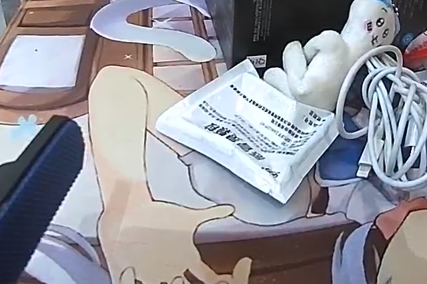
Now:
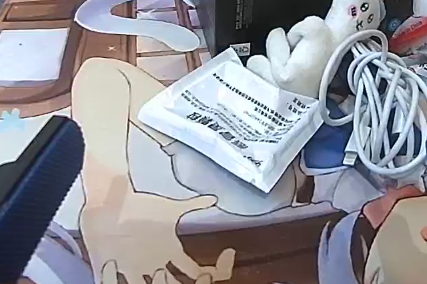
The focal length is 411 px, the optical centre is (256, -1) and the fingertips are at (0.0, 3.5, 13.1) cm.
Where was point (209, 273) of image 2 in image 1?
[225, 280]
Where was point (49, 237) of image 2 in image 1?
[66, 244]
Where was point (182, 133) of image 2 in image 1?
[199, 143]
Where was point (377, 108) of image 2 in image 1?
[390, 122]
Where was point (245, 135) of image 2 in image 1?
[262, 146]
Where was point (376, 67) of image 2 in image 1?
[390, 82]
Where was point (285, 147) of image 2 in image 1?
[302, 159]
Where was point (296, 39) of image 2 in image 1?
[313, 53]
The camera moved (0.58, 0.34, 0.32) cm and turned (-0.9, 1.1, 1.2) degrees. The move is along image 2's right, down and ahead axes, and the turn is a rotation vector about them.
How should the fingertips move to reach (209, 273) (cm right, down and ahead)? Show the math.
Same point in image 1: (225, 280)
Lens distortion: too large to triangulate
Estimated depth ≈ 12.7 cm
Right of the camera ≈ -1.7 cm
Down from the camera ≈ 10.1 cm
From the fingertips = (right, down, depth) - fingertips = (-1.7, 10.1, 12.7) - (0.0, 3.5, 13.1) = (-1.7, 6.6, -0.4) cm
Between the fingers? no
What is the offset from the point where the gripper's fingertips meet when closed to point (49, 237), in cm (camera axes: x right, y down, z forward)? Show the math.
Same point in image 1: (66, 244)
Lens distortion: too large to triangulate
Estimated depth ≈ 12.9 cm
Right of the camera ≈ -8.3 cm
Down from the camera ≈ 9.6 cm
From the fingertips = (right, down, depth) - fingertips = (-8.3, 9.6, 12.9) - (0.0, 3.5, 13.1) = (-8.3, 6.1, -0.2) cm
Between the fingers? no
